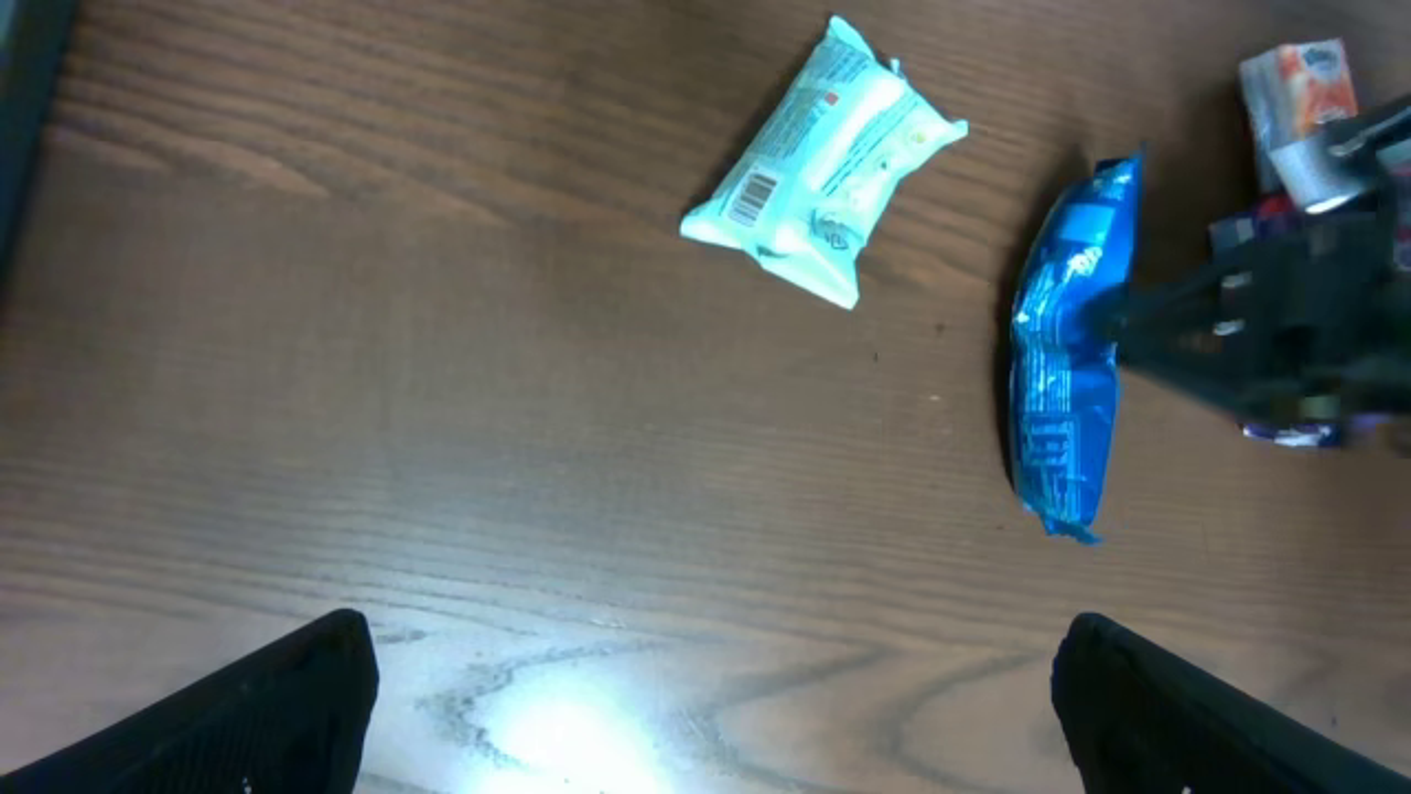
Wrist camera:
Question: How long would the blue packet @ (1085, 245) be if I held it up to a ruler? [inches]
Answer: Best guess, 6.8 inches.

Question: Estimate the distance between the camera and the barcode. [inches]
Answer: Estimated at 12.3 inches.

